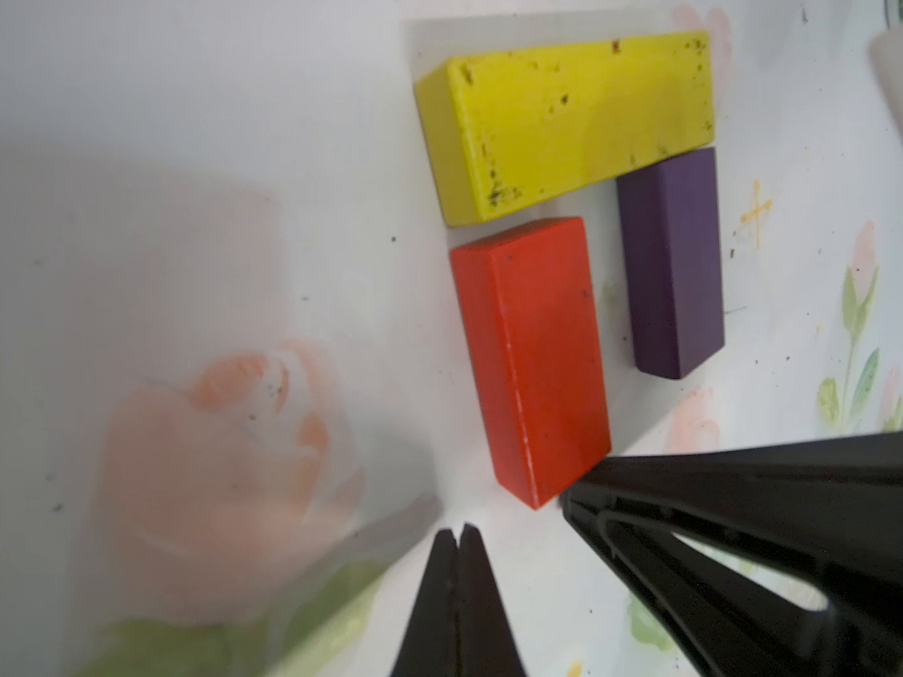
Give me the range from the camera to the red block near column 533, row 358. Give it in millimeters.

About 96 mm from the camera.

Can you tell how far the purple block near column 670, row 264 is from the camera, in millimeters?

122 mm.

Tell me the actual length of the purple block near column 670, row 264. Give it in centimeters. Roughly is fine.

It's 6 cm long.

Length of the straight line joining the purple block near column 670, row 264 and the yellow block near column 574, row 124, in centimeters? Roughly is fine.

Approximately 5 cm.

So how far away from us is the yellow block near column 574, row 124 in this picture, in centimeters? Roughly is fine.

The camera is 10 cm from the yellow block near column 574, row 124.

